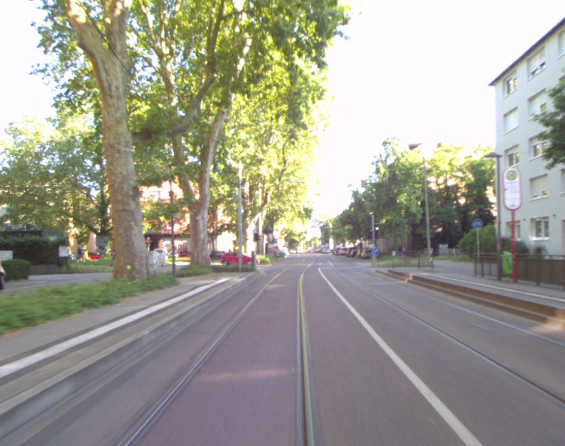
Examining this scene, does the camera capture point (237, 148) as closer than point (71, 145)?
Yes

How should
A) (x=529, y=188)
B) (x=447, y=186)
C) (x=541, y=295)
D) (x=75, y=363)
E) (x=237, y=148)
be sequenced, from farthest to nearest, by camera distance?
(x=447, y=186), (x=237, y=148), (x=529, y=188), (x=541, y=295), (x=75, y=363)

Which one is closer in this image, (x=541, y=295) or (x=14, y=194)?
(x=541, y=295)

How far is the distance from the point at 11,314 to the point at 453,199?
6140cm

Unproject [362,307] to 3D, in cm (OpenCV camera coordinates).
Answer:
(219, 233, 1241)

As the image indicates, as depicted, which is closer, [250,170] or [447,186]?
[250,170]

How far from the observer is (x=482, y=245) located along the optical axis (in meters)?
36.2

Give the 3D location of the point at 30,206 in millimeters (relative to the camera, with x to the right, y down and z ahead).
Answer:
(-34486, -2066, 65021)

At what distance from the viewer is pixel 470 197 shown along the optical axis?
55760 mm

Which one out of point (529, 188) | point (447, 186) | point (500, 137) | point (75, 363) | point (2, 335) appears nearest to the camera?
point (75, 363)

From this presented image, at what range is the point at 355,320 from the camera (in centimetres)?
1020

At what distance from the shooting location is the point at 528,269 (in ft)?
46.9

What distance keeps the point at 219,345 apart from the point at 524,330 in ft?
19.0

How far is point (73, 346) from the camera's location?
6.75 m

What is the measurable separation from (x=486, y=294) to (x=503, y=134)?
28619 mm

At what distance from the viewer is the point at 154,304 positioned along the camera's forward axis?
11735 mm

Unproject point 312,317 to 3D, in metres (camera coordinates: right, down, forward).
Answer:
(0.74, 2.30, 10.96)

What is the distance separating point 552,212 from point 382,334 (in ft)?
85.0

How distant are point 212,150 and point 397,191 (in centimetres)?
3031

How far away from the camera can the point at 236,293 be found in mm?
15808

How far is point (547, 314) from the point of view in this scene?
874cm

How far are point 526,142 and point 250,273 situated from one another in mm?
22578

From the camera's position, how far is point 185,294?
46.7ft
